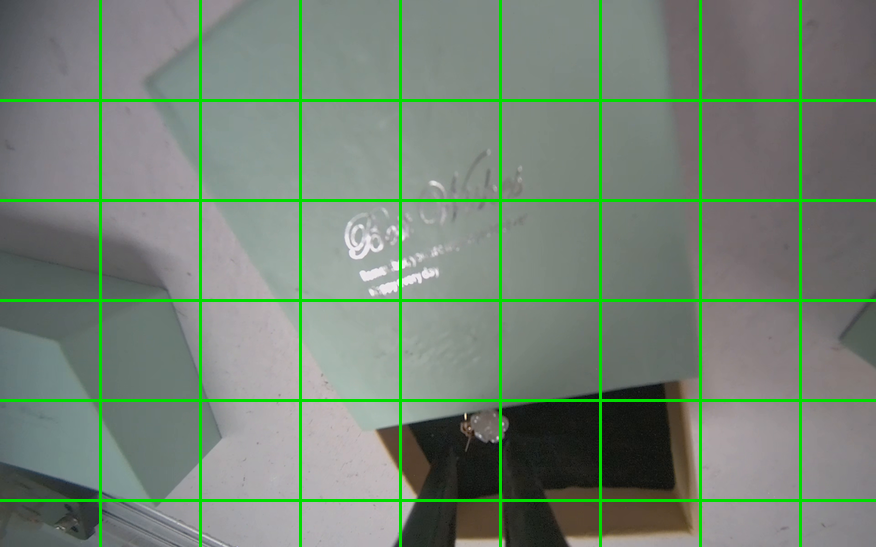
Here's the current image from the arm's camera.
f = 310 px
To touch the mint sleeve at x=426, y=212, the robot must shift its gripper 1.0cm left, 7.1cm up and 0.3cm forward.
